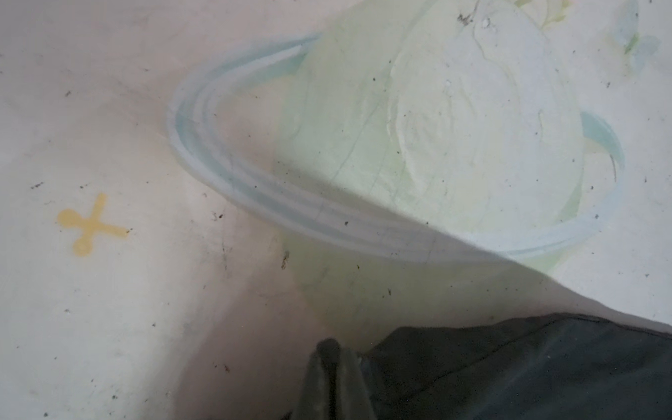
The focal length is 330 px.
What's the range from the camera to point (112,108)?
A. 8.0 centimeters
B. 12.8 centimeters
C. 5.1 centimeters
B.
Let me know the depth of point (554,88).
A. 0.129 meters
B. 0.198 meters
B.
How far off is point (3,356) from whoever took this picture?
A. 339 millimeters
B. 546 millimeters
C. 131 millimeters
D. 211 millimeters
C.
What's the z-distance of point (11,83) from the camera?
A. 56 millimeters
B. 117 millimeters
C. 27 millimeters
B.
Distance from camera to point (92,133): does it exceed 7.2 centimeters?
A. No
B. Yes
B.
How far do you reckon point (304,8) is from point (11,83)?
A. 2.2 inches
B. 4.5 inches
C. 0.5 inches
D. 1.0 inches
B.
